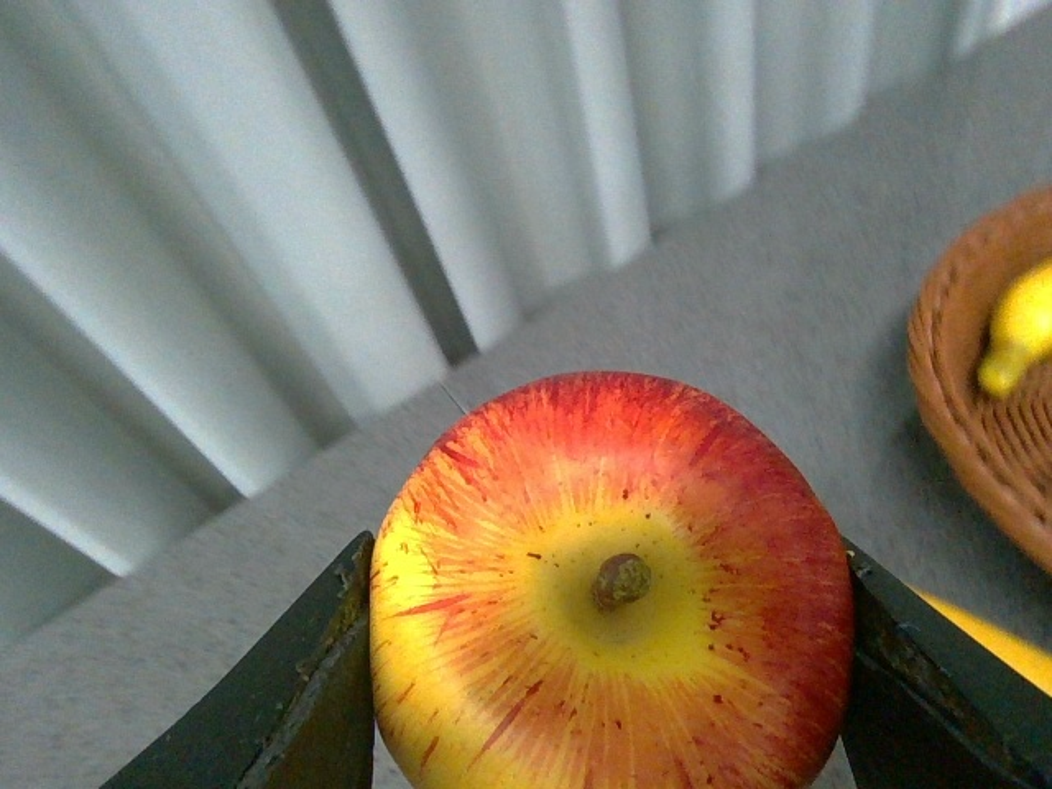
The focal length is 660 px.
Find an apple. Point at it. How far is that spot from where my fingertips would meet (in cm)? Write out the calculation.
Where the fingertips would meet: pixel (583, 542), depth ≈ 10.2 cm
Apple: pixel (609, 576), depth ≈ 7.8 cm
Ahead = object depth - fingertip depth = 7.8 - 10.2 = -2.4 cm
Right of the fingertips ≈ 0.1 cm
Down from the fingertips ≈ -0.1 cm
Distance = sqrt(ahead^2 + right^2 + down^2) = sqrt((-2.4)^2 + 0.1^2 + (-0.1)^2) = 2.4 cm
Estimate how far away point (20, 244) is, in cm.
28.9
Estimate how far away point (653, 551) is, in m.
0.081
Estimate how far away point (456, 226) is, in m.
0.402
